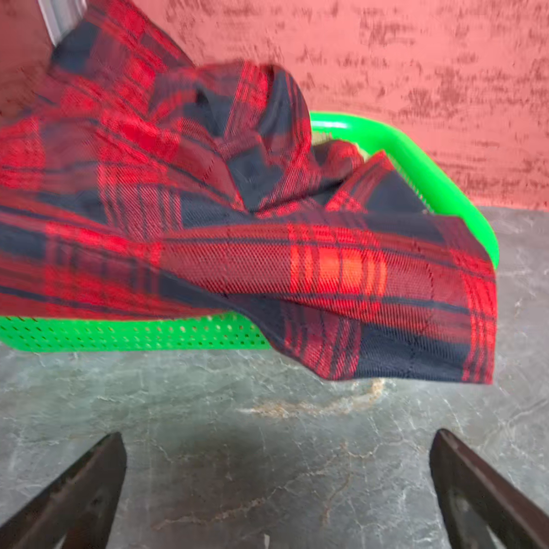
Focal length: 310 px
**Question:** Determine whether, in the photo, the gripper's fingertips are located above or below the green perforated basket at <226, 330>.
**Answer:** Below.

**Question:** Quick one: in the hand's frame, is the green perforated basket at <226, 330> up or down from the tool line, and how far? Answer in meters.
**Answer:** down 0.035

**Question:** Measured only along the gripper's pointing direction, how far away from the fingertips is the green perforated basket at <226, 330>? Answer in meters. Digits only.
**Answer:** 0.104

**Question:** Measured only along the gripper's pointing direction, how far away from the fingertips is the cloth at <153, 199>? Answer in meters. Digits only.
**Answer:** 0.087

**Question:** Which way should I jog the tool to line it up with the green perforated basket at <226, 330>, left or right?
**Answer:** left

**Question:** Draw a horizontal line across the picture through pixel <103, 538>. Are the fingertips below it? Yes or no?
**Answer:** No.

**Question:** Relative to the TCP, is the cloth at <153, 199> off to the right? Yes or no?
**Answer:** No.

